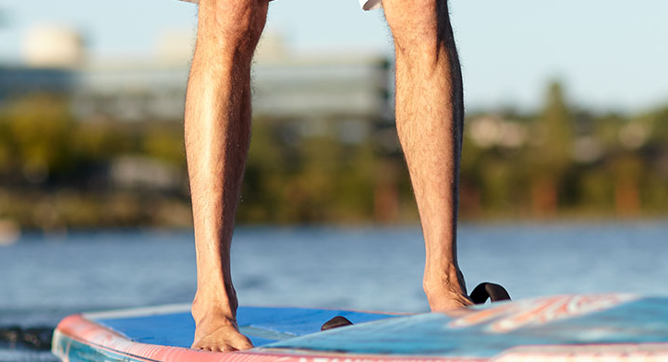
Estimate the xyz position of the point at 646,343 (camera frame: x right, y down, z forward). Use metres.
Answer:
(0.66, 0.35, 3.12)

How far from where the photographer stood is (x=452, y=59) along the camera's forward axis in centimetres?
447

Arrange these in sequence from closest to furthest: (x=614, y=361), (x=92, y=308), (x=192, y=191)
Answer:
(x=614, y=361) < (x=192, y=191) < (x=92, y=308)

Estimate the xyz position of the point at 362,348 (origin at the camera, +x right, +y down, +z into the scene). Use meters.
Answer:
(0.07, 0.42, 3.75)

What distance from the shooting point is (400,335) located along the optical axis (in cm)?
374

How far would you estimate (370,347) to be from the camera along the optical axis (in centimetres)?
374

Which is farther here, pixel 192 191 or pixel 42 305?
pixel 42 305

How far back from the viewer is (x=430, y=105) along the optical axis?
4431mm

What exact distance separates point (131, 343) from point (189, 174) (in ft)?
1.86

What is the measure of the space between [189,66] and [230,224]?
55 cm

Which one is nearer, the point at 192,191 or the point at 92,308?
the point at 192,191

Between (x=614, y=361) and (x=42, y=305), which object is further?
(x=42, y=305)

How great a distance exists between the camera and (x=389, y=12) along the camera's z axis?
450 centimetres

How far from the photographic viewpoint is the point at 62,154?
80318 millimetres

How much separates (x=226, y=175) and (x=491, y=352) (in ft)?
4.18

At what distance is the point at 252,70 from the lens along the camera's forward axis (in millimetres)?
4748

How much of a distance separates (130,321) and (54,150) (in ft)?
247

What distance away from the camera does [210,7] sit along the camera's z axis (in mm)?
4419

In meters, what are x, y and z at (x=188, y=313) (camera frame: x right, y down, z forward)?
(-0.54, 0.50, 5.60)

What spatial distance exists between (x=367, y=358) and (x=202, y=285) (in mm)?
874

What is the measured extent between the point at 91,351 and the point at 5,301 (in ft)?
22.8

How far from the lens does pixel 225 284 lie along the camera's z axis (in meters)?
4.35

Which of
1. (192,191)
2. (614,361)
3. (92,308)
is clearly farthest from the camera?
(92,308)
